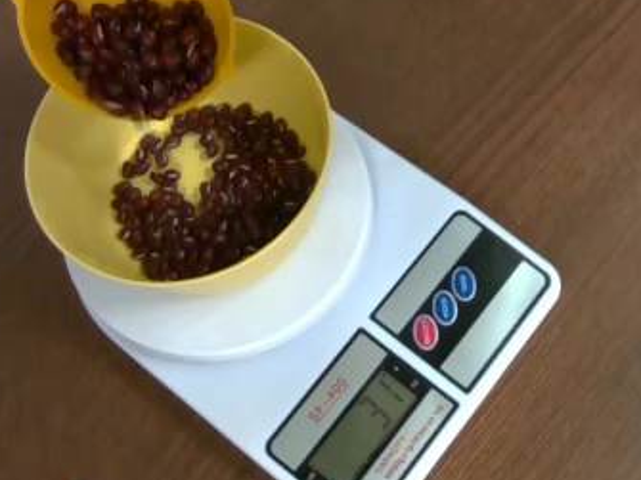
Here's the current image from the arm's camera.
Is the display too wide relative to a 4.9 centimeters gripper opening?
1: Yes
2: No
2
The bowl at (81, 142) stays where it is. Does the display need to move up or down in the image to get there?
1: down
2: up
2
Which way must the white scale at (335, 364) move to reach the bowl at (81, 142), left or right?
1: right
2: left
2
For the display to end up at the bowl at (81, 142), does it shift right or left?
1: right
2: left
2
